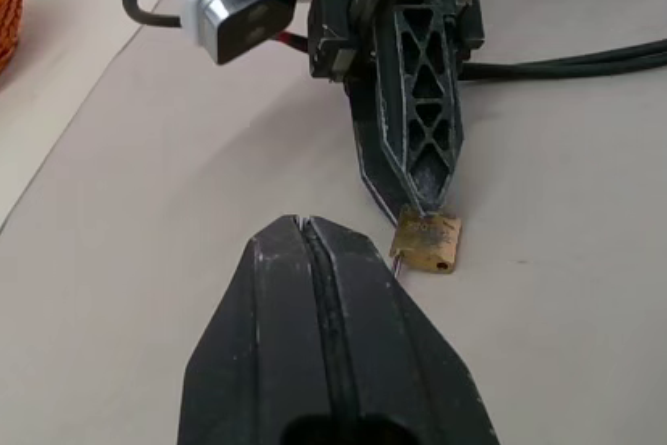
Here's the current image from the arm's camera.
- grip width for the lock: 2.2cm
- the lock distance from lens: 22.5cm
